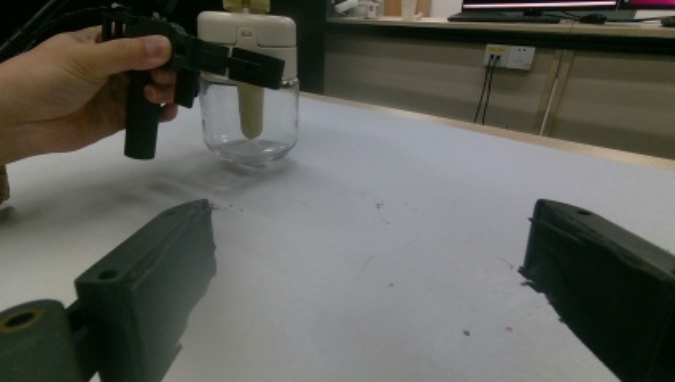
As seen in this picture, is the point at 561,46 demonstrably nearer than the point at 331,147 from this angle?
No

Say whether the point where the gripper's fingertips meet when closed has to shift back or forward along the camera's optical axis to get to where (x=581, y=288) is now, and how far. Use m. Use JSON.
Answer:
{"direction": "back", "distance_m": 0.042}

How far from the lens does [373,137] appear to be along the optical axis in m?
0.41

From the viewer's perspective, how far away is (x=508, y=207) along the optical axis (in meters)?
0.27

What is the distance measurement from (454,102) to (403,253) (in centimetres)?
141.6

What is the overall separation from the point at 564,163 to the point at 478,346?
0.26m

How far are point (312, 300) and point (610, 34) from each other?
55.82 inches

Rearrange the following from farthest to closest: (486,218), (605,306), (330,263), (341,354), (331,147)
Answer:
(331,147), (486,218), (330,263), (341,354), (605,306)

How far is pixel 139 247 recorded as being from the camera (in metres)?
0.07

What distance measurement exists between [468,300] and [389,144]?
0.760 feet

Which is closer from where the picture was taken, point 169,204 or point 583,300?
point 583,300

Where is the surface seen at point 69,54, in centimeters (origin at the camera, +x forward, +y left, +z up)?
(21.5, 16.7, 8.5)

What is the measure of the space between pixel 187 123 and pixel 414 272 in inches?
14.73

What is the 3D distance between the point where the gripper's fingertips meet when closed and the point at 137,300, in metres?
0.07

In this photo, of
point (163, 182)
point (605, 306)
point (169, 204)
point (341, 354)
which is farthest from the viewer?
point (163, 182)

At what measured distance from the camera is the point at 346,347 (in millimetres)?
161

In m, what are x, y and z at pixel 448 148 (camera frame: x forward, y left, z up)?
(0.376, -0.121, 0.045)

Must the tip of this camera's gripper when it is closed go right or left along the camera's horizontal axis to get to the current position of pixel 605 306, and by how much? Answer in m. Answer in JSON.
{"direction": "right", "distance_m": 0.042}

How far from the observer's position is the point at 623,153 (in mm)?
366

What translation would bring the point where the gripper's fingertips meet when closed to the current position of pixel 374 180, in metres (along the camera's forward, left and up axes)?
(0.199, -0.025, 0.015)

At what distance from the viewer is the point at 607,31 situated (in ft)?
3.68

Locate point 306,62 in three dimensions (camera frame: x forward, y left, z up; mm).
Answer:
(1348, 119, 498)

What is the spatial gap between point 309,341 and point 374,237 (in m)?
0.09

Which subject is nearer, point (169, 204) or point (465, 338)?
point (465, 338)

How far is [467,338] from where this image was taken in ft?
0.54

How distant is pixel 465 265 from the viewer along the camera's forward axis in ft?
0.69

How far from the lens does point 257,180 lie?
312 millimetres
